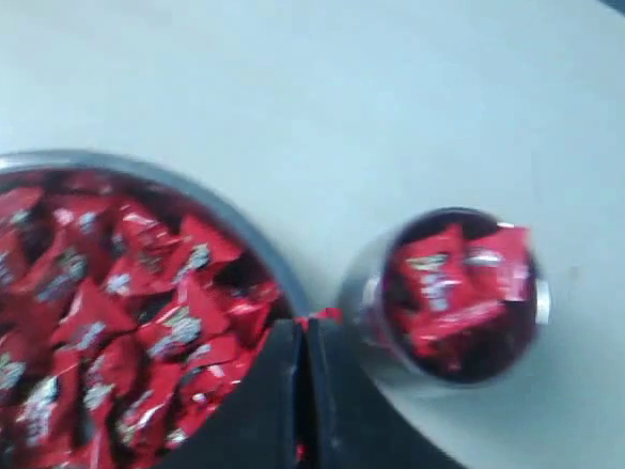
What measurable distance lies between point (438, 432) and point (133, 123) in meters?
0.217

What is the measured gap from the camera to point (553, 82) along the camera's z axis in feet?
1.043

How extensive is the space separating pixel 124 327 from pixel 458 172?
7.49 inches

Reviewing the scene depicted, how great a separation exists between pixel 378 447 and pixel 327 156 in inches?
8.84

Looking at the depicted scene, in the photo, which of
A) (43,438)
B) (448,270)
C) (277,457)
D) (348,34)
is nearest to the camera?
(277,457)

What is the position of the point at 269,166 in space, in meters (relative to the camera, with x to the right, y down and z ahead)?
(-0.023, -0.036, 0.278)

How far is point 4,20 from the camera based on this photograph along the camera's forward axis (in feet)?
0.902

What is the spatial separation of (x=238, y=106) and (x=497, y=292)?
6.53 inches

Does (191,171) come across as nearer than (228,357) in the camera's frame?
No

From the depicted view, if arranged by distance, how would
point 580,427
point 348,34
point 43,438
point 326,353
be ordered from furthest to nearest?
point 348,34 > point 580,427 > point 43,438 > point 326,353

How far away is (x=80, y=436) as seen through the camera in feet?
0.737

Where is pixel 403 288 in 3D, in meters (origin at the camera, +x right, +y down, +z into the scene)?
(0.034, 0.021, 0.200)

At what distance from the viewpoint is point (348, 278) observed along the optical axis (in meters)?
0.240

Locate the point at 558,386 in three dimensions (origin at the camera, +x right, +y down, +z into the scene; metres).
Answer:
(0.124, 0.076, 0.271)

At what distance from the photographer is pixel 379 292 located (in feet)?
0.616

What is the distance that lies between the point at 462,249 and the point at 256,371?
130mm

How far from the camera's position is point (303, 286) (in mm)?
265

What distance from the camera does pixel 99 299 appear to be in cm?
23.2

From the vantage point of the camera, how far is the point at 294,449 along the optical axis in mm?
71

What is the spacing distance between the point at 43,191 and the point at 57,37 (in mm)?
98

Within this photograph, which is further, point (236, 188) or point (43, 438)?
point (236, 188)

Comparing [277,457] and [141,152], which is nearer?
[277,457]

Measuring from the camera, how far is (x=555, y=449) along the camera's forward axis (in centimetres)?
26.3
